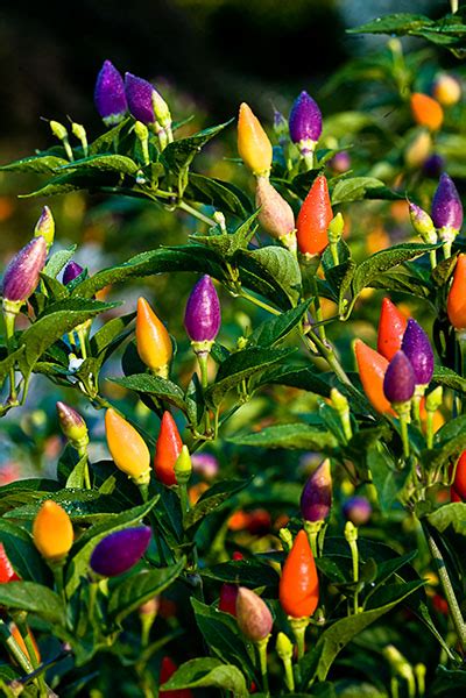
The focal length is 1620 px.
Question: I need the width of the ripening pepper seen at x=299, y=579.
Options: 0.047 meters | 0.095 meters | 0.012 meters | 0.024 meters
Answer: 0.012 meters

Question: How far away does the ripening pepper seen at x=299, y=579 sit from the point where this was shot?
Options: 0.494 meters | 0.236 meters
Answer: 0.494 meters

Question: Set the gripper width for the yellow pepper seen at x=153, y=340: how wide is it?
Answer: 0.011 meters

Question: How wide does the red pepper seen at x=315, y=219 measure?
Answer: 0.010 meters

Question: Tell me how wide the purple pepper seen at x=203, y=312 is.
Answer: 0.011 meters

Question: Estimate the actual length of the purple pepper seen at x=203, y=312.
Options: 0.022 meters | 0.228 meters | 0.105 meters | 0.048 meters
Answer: 0.022 meters

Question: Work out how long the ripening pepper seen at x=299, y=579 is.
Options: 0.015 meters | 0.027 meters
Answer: 0.027 meters

